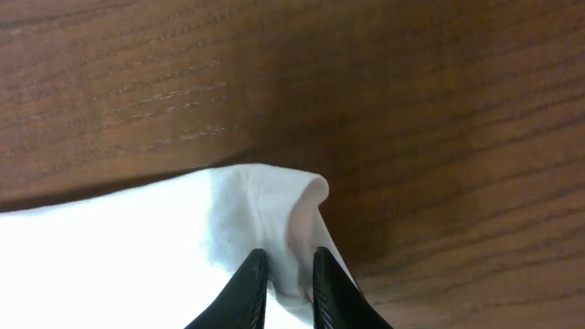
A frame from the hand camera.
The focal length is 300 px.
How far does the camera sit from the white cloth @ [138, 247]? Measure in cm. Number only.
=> 10.9
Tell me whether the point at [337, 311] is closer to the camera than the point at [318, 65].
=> Yes.
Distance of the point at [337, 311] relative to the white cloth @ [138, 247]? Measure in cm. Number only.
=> 8.2
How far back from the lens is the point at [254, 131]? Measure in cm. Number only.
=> 9.9
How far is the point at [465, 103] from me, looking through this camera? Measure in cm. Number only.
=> 9.2
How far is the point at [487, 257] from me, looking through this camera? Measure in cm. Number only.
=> 9.6
